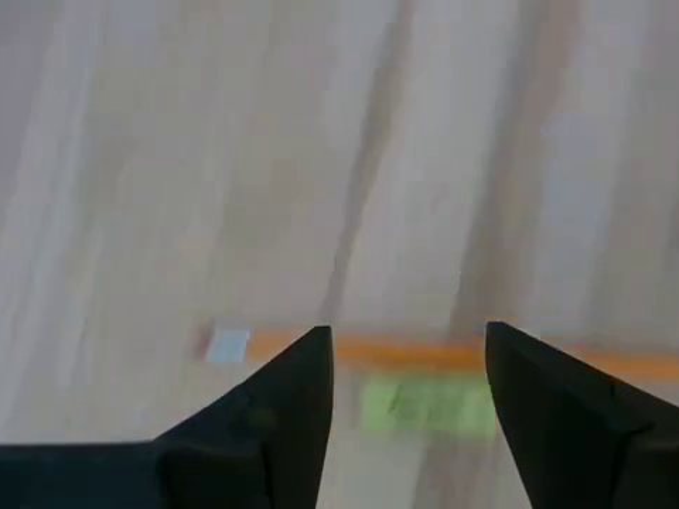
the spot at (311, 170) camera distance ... 177 mm.
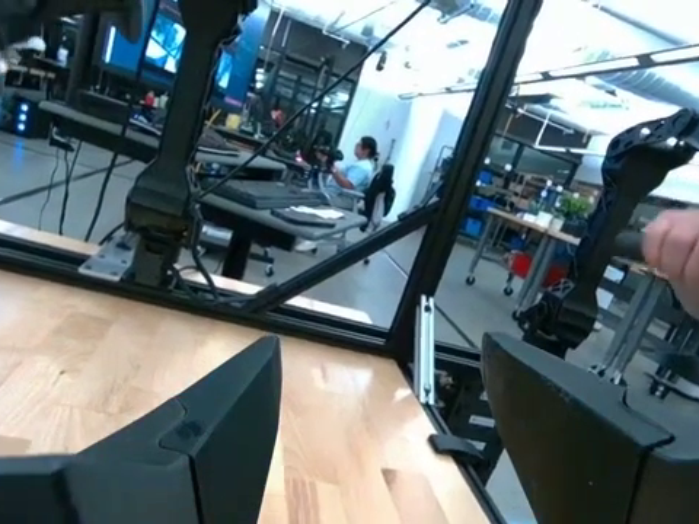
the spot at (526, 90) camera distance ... 4753 mm.
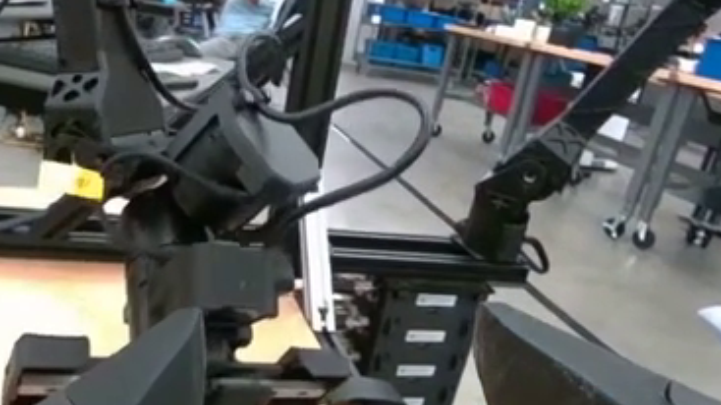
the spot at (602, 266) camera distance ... 3246 mm.
